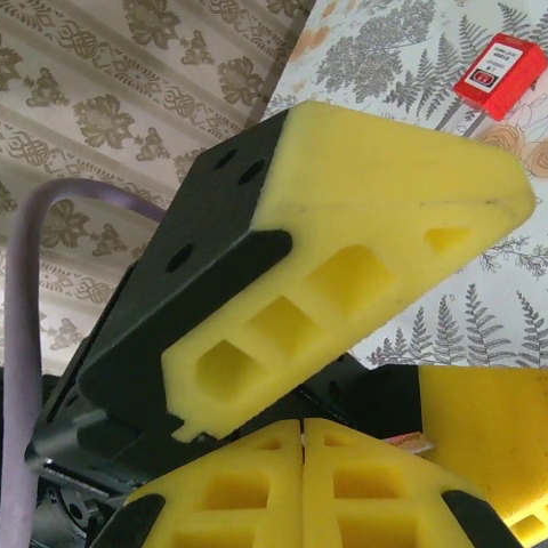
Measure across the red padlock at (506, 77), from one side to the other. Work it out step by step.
Real span ≈ 4.1 cm
Edges: (479, 55), (525, 92)
Apparent span = √((525 - 479)² + (92 - 55)²) = 59 px
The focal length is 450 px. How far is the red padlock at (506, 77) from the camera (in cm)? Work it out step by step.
Distance from the camera = focal length × real span / apparent span = 450 × 4.1 / 59 = 31.3 cm
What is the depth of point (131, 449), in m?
0.066
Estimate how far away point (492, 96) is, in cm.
28.3
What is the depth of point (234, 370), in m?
0.066
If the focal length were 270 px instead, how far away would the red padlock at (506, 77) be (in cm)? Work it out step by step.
Distance from the camera = focal length × real span / apparent span = 270 × 4.1 / 59 = 18.8 cm
